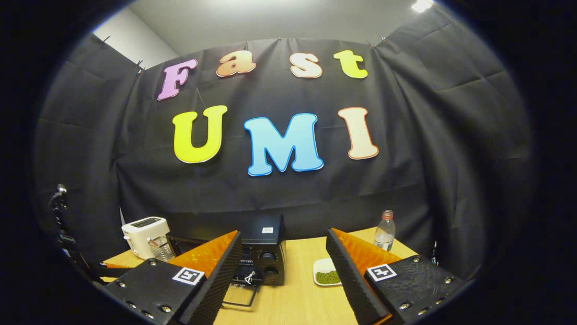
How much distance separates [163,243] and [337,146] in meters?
0.856

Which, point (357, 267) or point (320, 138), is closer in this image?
point (357, 267)

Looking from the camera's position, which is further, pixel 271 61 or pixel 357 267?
pixel 271 61

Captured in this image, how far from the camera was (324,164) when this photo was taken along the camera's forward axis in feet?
2.285

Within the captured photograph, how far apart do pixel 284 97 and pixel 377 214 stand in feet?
2.447

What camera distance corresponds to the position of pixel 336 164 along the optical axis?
27.34 inches

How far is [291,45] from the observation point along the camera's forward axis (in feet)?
2.513

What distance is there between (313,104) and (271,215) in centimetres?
55.9

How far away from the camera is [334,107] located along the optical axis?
2.357 feet

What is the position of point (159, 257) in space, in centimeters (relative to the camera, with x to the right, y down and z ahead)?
(-48.2, 40.9, 39.6)

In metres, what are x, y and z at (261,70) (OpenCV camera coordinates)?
(-0.136, -0.538, 0.741)

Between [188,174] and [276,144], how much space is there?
449 mm

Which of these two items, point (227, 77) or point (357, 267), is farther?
point (227, 77)

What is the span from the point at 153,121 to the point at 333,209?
109.3cm

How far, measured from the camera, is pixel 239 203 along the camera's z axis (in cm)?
69.1

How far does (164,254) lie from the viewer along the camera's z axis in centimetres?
40.8

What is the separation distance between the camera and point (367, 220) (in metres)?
0.663

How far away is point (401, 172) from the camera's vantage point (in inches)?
26.57

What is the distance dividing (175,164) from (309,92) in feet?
2.490

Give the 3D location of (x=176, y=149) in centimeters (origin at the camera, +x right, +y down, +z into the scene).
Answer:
(-55.7, -7.4, 70.5)

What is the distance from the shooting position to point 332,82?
73.2 cm
